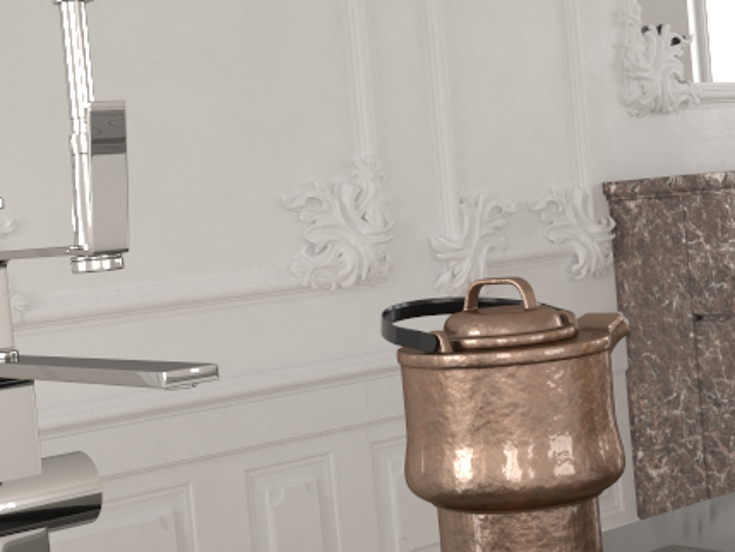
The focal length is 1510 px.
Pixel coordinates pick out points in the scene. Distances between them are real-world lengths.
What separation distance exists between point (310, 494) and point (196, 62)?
121 centimetres

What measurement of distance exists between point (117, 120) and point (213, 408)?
309 centimetres

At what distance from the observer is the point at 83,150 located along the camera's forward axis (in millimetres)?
910

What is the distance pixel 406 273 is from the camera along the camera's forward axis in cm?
440

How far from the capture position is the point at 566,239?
4.79 metres

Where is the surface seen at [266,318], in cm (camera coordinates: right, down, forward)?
(-27, 11, 408)

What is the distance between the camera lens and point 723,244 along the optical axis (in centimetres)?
463

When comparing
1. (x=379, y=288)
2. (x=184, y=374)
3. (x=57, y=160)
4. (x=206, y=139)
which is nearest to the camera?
(x=184, y=374)

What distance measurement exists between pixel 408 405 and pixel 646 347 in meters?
3.81

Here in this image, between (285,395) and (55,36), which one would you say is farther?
(285,395)

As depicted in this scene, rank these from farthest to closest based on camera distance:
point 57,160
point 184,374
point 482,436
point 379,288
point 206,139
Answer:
point 379,288
point 206,139
point 57,160
point 482,436
point 184,374

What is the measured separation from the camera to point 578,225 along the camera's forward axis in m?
4.81

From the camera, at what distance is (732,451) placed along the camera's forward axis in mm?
4680

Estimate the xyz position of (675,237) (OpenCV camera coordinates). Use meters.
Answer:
(0.97, -0.12, 4.76)

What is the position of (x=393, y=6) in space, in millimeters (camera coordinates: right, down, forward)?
(74, -783, 4391)

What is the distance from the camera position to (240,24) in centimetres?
405

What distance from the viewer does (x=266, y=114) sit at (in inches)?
161

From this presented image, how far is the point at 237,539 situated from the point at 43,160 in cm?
112

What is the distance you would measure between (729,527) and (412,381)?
1.59ft

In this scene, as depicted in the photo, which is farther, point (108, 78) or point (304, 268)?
point (304, 268)

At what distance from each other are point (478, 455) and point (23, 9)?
2794 mm

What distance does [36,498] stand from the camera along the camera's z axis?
1.04 metres

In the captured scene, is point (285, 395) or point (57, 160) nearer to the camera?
point (57, 160)
